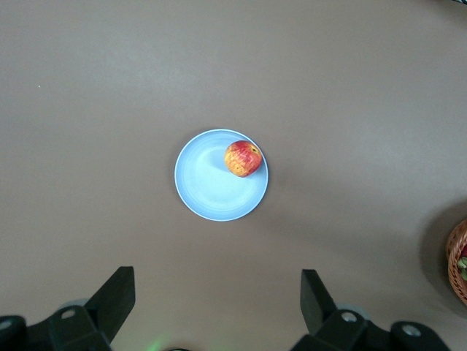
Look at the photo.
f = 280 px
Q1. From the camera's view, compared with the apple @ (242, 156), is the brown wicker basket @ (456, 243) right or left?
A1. right

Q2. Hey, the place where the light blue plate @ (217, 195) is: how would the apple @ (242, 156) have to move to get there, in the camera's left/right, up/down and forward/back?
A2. left: 53 mm, then down: 79 mm, then forward: 86 mm

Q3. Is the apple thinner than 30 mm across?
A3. no

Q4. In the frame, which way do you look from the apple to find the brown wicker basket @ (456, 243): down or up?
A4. down

